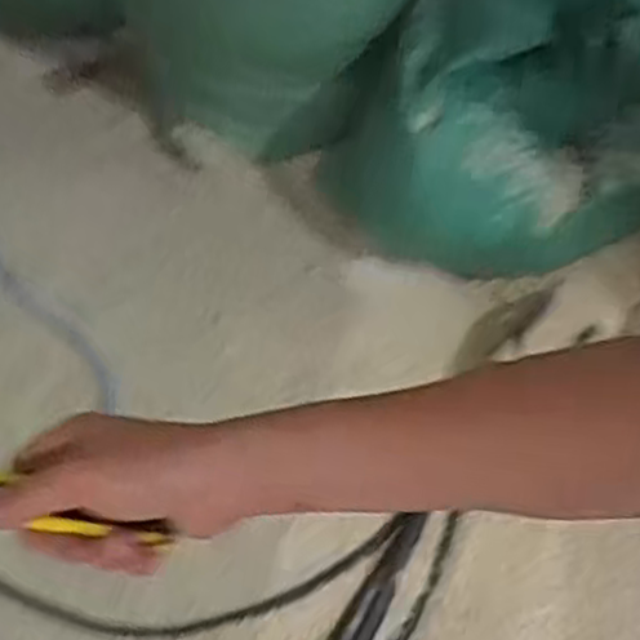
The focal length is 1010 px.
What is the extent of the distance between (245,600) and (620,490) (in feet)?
3.674

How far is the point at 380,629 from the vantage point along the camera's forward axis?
4.847 feet

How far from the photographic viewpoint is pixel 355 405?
499mm

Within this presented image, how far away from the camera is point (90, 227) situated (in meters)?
2.095

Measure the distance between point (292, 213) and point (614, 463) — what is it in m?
1.651

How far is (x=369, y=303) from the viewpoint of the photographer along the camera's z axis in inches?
74.58

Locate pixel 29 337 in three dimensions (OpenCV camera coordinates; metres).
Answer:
(-0.531, 0.031, 1.825)

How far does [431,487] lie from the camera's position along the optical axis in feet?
1.609

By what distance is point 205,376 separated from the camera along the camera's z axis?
1815 millimetres

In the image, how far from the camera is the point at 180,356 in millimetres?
1787

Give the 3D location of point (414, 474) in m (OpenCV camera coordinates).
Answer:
(0.046, 0.075, 0.488)

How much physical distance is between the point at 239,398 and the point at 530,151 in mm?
678

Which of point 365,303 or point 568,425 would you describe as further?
point 365,303

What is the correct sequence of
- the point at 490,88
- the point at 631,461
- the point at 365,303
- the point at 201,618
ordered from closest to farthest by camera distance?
the point at 631,461 → the point at 201,618 → the point at 490,88 → the point at 365,303

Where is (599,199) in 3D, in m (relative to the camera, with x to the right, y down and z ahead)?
(0.478, -0.203, 1.808)

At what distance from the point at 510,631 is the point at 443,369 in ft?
1.818

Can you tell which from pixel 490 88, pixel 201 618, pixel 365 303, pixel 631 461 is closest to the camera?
pixel 631 461

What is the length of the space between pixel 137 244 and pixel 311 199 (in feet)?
1.231

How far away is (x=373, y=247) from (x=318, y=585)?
2.646 ft

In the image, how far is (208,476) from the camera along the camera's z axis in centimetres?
49.0

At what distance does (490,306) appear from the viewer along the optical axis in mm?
1891

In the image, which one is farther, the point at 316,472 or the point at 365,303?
the point at 365,303

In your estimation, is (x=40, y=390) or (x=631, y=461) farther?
(x=40, y=390)
